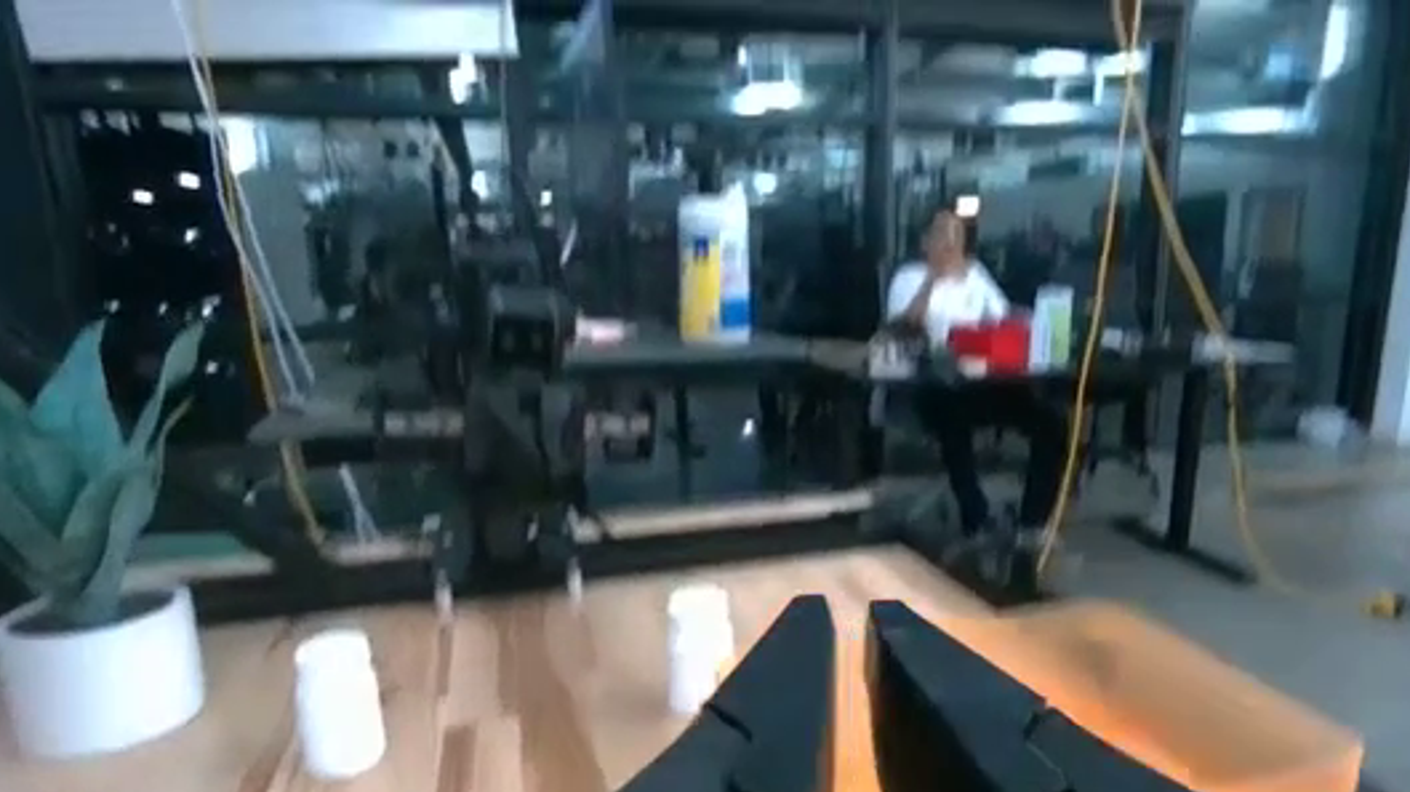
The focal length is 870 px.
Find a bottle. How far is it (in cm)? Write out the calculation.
Position in the image: (339, 702)
Edges: (328, 633), (347, 776)
Size in the image = √((347 - 328)² + (776 - 633)²) = 144 px
Real size ≈ 8.0 cm
Depth = focal length · real size / size in the image = 870 · 8.0 / 144 = 48.3 cm
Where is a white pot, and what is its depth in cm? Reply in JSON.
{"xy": [102, 684], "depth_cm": 49.3}
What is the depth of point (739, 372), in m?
1.325
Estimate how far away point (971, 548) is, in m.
0.781
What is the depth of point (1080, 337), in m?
2.801
